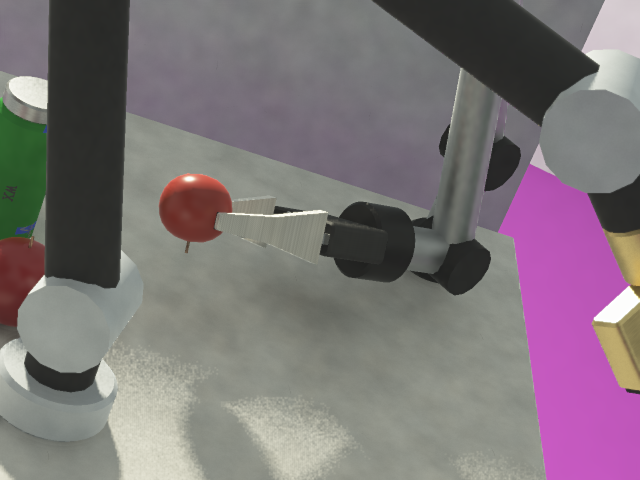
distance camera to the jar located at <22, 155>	1.63m
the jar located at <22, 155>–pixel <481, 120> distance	0.40m
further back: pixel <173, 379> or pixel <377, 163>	pixel <377, 163>
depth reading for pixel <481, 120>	1.74m
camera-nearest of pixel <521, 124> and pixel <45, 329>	pixel <45, 329>
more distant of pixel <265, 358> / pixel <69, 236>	pixel <265, 358>
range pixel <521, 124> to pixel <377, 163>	0.16m
